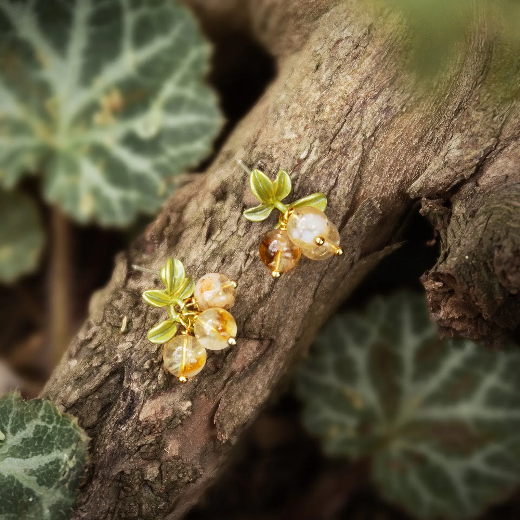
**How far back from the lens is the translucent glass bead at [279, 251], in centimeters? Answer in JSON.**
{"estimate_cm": 14.5}

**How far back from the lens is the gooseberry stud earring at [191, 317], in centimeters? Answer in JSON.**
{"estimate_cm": 14.9}

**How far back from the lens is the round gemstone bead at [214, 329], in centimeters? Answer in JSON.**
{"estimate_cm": 14.2}

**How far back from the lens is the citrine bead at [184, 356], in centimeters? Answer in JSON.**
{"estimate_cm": 14.1}

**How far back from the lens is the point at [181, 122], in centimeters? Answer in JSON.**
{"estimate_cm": 17.8}

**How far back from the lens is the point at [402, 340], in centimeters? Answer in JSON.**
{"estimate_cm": 20.7}

